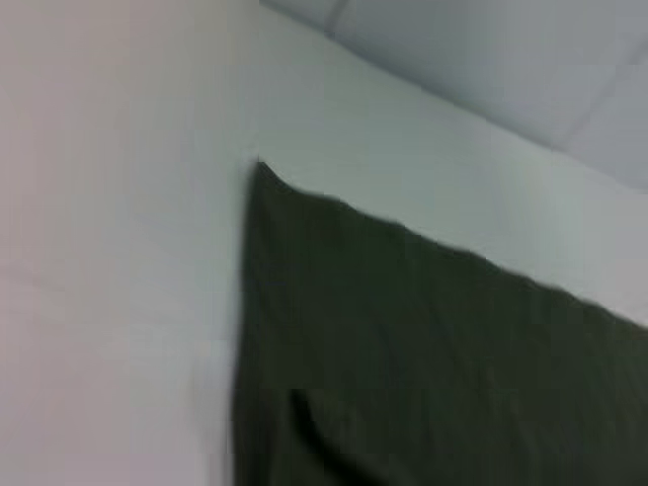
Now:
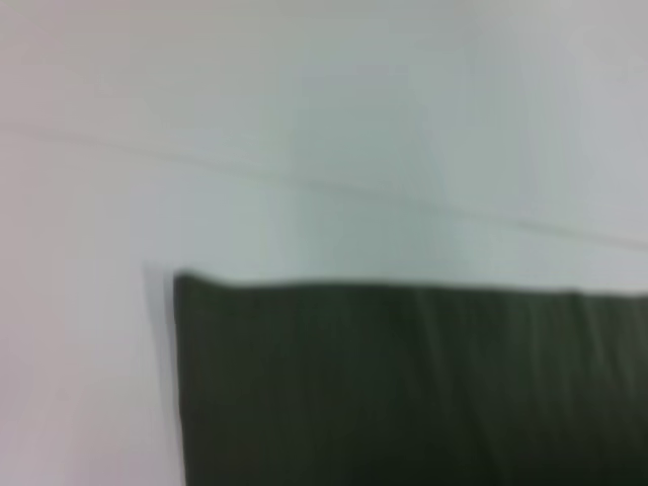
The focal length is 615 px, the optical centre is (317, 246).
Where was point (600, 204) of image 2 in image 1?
out of view
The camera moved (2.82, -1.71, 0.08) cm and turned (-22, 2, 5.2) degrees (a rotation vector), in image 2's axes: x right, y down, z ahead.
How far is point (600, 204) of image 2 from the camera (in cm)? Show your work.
In image 1: out of view, so can't triangulate
Depth ≈ 47.0 cm
